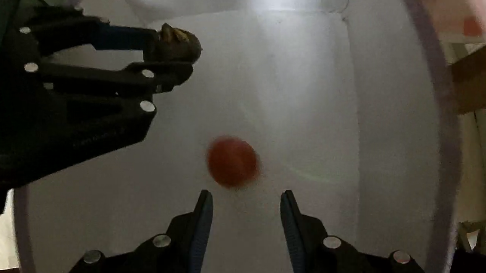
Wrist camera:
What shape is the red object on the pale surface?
It is round.
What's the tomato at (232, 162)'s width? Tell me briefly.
It's about 1.9 inches across.
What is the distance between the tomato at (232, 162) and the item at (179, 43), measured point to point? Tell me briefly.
About 4.6 inches apart.
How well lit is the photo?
Quite dim
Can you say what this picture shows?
A dark robotic gripper at the upper left holds a small dark object over a pale surface with a round red item on it, while the two fingers of another gripper point in from the bottom edge.
